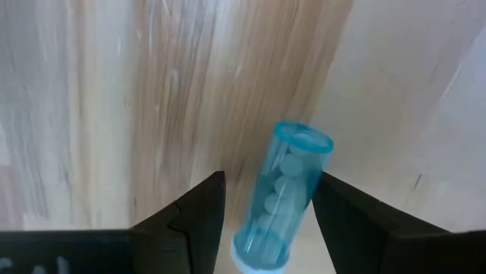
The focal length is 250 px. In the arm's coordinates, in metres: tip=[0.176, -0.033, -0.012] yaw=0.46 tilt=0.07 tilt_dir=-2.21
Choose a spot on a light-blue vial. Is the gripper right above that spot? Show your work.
Light-blue vial: pixel (301, 148)
Where the gripper would land: (268, 182)
Offset right in the image ~ 0.011 m
Offset up in the image ~ 0.024 m
Image right, in the arm's axes = (cos(yaw), sin(yaw)) = (cos(0.46), sin(0.46)) = (0.896, 0.444)
Image up, in the arm's axes = (-sin(yaw), cos(yaw)) = (-0.444, 0.896)
Move = offset right * image right + offset up * image up = 0.011 * (0.896, 0.444) + 0.024 * (-0.444, 0.896) = (-0.001, 0.026) m
Target = tip + move = (0.176, -0.033) + (-0.001, 0.026) = (0.175, -0.007) m
Length of the move = sqrt((-0.001)**2 + 0.026**2) = 0.026 m
Lined up (within 0.02 m)? 0.026 >= 0.02, so no
